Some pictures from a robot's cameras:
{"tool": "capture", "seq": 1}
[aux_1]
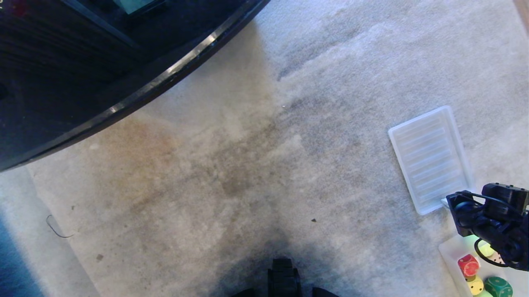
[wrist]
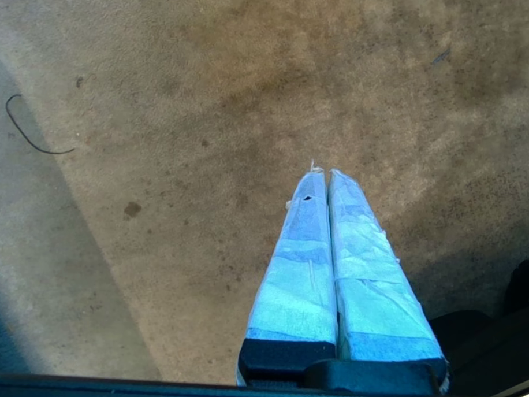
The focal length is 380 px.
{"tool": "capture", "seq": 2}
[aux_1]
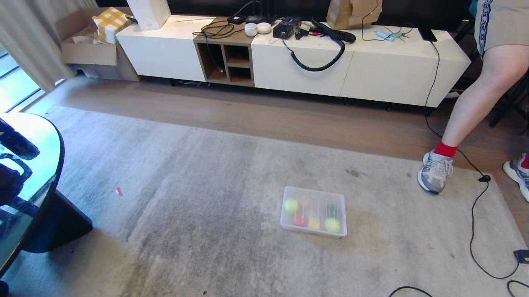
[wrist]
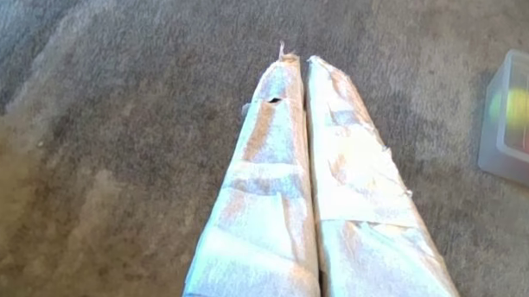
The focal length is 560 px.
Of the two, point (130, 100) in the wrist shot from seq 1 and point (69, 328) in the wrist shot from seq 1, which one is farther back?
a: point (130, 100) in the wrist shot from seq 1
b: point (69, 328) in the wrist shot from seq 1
b
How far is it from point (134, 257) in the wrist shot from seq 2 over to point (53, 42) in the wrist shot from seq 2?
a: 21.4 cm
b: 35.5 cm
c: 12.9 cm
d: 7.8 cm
b
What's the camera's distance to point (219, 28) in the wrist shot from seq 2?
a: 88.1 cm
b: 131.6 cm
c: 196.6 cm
a
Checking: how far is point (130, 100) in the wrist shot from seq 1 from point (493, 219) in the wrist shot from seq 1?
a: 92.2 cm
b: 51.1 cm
b
